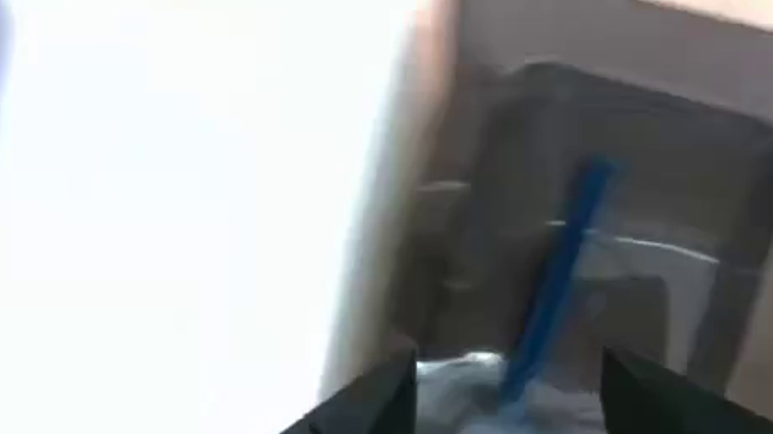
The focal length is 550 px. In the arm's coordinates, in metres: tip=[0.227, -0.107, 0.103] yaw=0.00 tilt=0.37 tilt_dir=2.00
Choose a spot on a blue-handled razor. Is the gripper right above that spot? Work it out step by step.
Blue-handled razor: pixel (547, 304)
Where the gripper would land: (540, 326)
Gap right in the image ~ 0.003 m
Gap up in the image ~ 0.008 m
Image right, in the arm's axes = (cos(yaw), sin(yaw)) = (cos(0.00), sin(0.00)) = (1.000, 0.000)
Image up, in the arm's axes = (-sin(yaw), cos(yaw)) = (0.000, 1.000)
Move = gap right * image right + gap up * image up = 0.003 * (1.000, 0.000) + 0.008 * (0.000, 1.000) = (0.003, 0.008) m
Goal = tip + move = (0.227, -0.107) + (0.003, 0.008) = (0.230, -0.099) m
Distance to move = sqrt(0.003**2 + 0.008**2) = 0.009 m
Lined up (within 0.02 m)? 0.009 < 0.02, so yes
